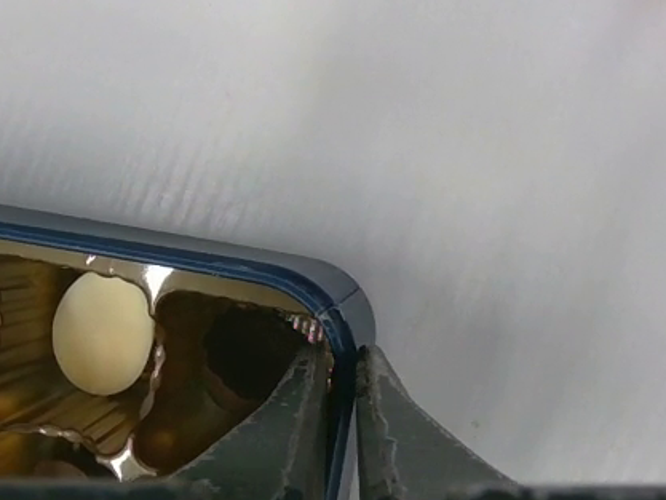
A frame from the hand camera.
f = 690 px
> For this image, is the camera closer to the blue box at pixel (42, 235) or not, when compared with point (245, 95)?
yes
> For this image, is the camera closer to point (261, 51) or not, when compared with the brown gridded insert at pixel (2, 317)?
no
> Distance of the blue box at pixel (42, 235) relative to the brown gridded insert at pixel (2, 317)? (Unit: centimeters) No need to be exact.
3 cm
